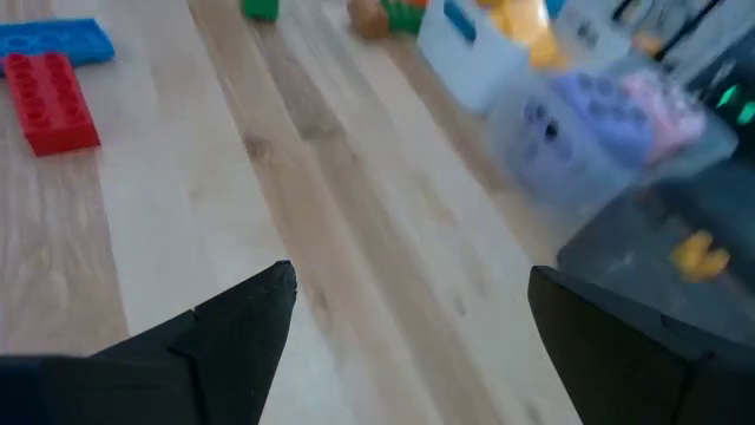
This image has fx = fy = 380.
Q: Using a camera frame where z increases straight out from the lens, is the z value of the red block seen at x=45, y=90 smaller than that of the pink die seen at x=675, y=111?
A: yes
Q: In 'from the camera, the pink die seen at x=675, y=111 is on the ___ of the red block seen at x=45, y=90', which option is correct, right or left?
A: right
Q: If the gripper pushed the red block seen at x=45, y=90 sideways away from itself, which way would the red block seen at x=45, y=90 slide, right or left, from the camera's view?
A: left
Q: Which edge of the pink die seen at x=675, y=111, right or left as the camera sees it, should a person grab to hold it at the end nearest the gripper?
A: left
